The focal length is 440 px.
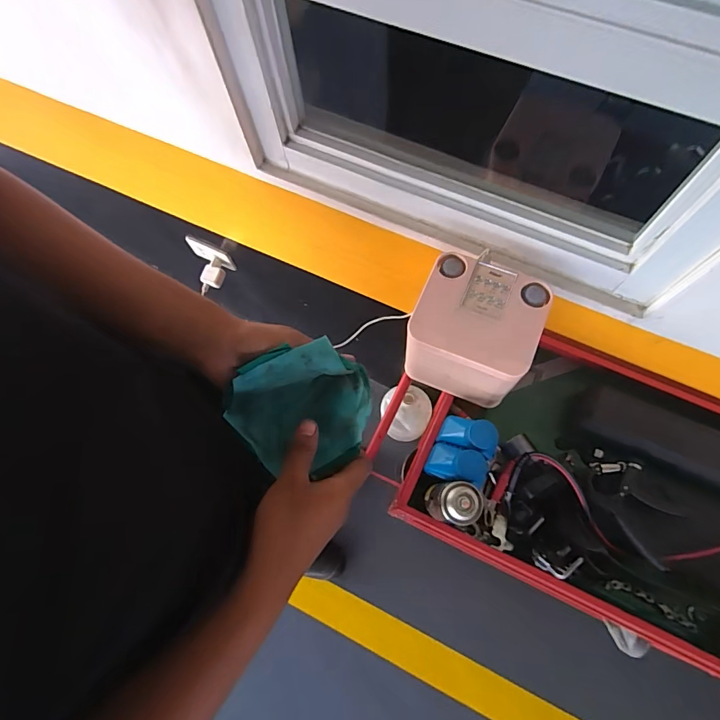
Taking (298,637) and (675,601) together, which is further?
(298,637)

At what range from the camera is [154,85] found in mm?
617

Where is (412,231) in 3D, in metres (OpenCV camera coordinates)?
(0.077, -0.188, 0.641)

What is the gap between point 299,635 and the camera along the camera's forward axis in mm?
2191

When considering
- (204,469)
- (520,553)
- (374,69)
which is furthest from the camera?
(374,69)

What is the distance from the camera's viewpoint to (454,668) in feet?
3.84

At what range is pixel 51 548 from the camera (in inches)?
12.87

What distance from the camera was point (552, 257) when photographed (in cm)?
57.2

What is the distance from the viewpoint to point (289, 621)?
2184 mm

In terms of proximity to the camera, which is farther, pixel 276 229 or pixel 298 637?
pixel 298 637

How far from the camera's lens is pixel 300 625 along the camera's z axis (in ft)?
7.26

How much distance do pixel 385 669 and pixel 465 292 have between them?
2.06 m

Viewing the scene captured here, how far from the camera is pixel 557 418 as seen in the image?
682 mm

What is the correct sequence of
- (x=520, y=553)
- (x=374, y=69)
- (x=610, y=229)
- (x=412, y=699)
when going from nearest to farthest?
(x=610, y=229) → (x=520, y=553) → (x=374, y=69) → (x=412, y=699)

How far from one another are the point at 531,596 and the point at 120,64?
57.43 inches

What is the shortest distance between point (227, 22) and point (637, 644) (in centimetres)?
138.2

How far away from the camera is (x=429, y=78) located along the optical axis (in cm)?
86.7

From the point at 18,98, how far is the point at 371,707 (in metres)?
2.32

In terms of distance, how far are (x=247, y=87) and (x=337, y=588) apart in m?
1.24

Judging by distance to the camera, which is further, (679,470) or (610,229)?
(679,470)

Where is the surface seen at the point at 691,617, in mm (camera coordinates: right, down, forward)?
(453, 352, 577)

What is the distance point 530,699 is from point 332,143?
1.41 meters

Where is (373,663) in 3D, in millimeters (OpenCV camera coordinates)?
(68, 1429, 2037)
